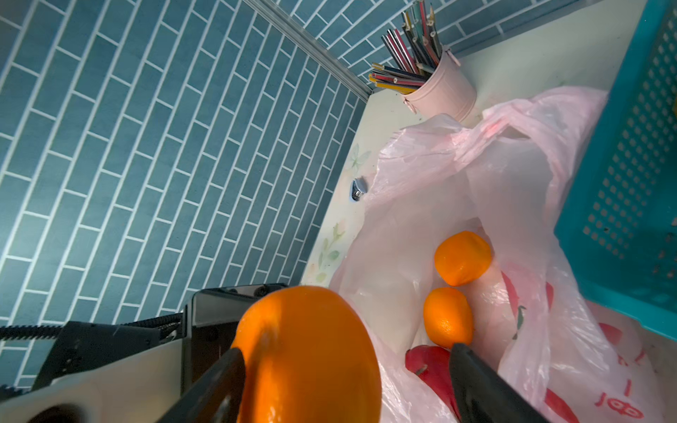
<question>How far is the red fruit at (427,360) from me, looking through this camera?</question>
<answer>11.5 inches</answer>
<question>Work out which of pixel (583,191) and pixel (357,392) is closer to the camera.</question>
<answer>pixel (357,392)</answer>
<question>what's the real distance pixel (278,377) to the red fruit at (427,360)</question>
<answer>10.6 inches</answer>
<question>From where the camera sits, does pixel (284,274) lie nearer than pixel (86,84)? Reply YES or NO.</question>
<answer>NO</answer>
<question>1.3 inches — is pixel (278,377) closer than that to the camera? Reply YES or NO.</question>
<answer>NO</answer>
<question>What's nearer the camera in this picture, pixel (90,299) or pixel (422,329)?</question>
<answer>pixel (422,329)</answer>
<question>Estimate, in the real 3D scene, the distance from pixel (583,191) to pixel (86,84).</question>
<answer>33.0 inches</answer>
